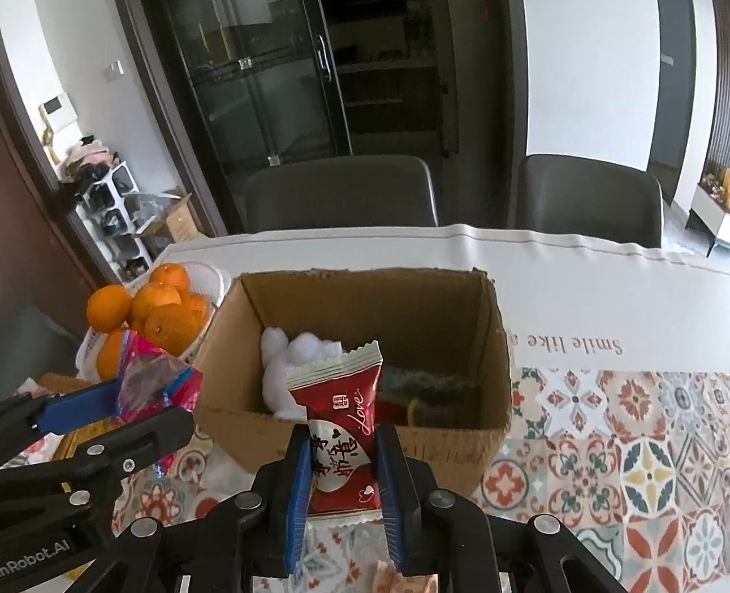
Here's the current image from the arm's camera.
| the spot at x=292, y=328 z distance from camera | 14.1 inches |
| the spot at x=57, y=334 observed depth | 24.0 inches |
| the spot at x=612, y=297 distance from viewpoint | 17.4 inches |
